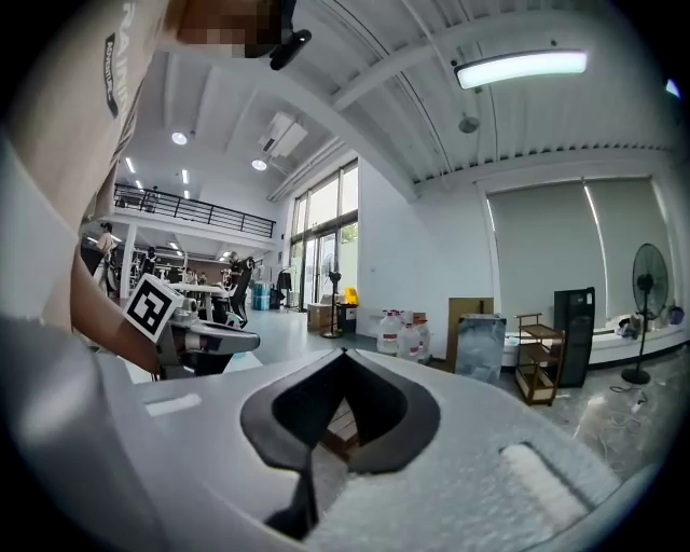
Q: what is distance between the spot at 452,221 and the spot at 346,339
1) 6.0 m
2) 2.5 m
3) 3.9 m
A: 2)
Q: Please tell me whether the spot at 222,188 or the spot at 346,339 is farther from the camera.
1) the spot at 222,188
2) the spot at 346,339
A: 1)
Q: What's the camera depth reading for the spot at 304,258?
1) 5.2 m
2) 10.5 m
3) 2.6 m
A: 1)
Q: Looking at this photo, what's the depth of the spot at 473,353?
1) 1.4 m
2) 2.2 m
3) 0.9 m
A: 1)
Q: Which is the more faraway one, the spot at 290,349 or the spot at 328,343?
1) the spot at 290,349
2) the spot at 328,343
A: 2)
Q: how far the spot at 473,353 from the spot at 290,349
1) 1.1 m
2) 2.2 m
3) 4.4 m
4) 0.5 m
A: 2)
